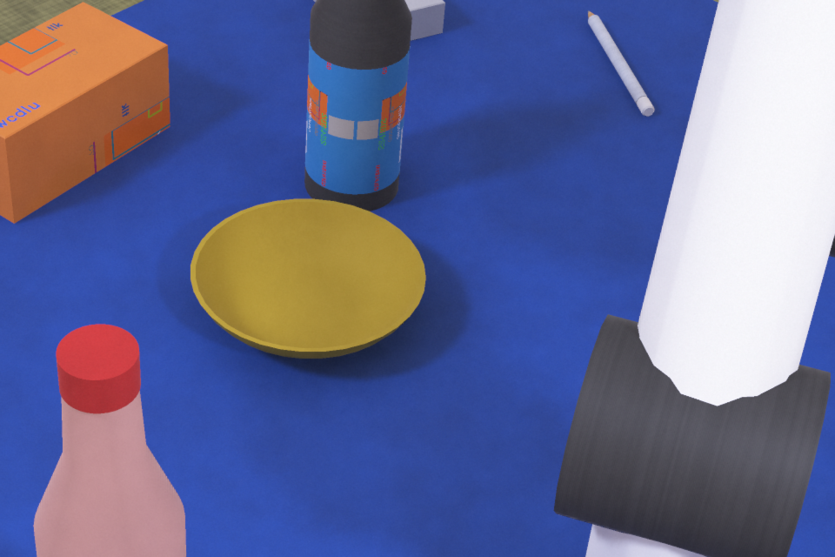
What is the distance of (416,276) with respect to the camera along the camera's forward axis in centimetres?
97.1

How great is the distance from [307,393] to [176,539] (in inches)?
10.65

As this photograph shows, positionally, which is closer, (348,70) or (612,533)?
(612,533)

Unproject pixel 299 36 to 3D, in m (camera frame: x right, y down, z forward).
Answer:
(-0.085, -0.175, 1.206)

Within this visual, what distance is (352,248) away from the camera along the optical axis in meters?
1.008

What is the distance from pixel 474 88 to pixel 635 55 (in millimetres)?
132

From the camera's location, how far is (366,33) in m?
0.972

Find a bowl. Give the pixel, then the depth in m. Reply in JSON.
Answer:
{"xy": [307, 278], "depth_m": 0.998}

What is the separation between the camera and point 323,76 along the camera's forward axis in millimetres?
998

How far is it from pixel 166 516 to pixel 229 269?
0.342m

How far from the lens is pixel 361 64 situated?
983 mm

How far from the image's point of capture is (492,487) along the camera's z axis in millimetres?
886

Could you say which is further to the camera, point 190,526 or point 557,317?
point 557,317

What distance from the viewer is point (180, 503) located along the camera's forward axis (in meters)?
0.676

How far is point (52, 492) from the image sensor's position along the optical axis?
64.9 centimetres

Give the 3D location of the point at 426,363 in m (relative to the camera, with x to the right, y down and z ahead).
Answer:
(0.005, 0.049, 0.955)

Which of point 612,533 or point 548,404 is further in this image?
point 548,404

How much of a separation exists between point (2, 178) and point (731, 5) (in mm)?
525
